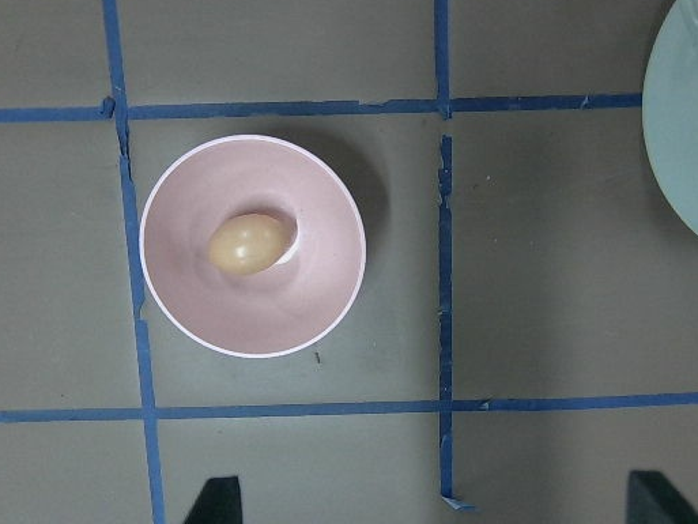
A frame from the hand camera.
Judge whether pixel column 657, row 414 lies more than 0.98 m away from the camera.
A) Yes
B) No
B)
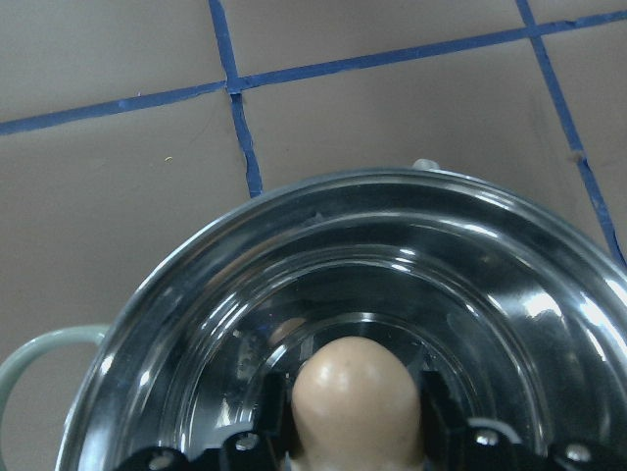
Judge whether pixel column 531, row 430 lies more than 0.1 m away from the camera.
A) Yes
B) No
A)
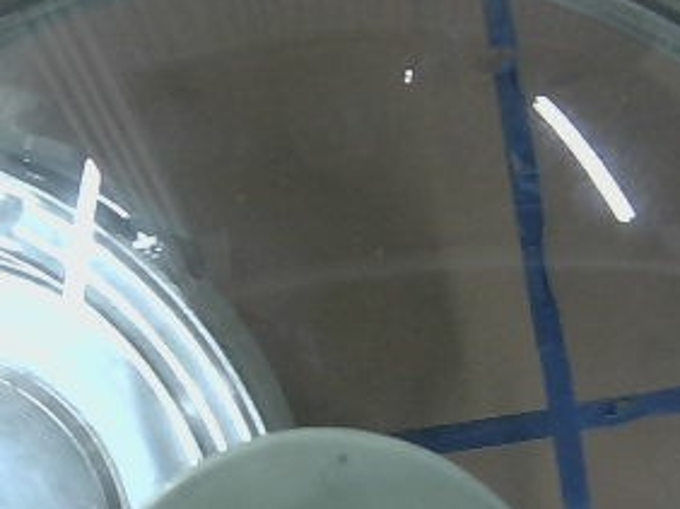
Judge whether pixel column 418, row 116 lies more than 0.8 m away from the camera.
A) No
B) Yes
A)
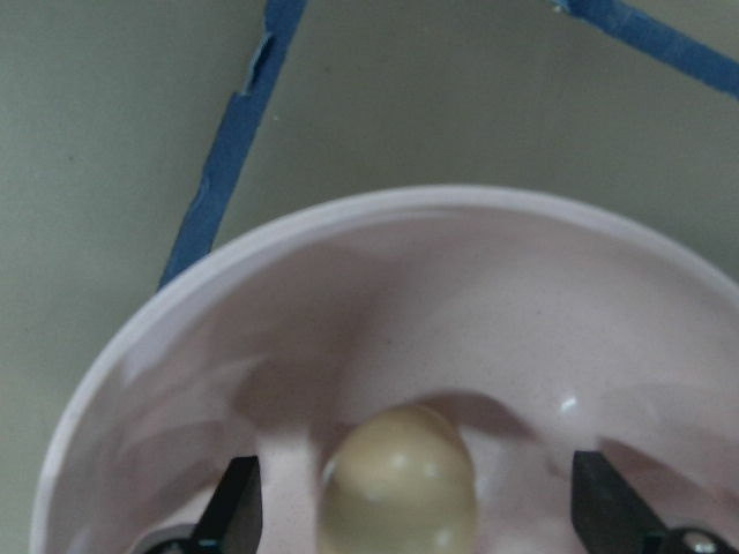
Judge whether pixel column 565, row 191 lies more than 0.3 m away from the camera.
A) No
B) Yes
A)
